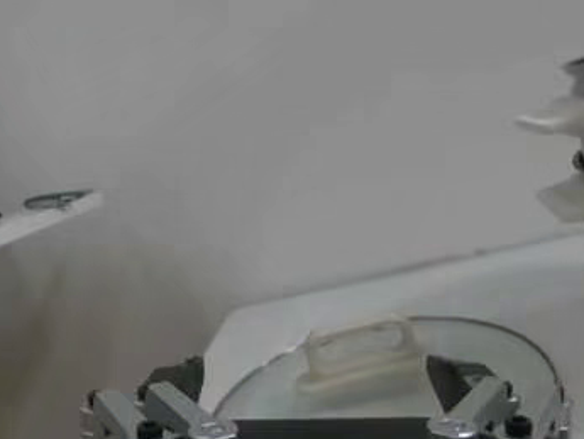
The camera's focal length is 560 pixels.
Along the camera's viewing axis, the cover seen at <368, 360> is 477 mm out.
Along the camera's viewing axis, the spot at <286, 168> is 743 mm out.
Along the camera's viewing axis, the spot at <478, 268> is 681 mm out.
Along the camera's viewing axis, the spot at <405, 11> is 679 mm out.
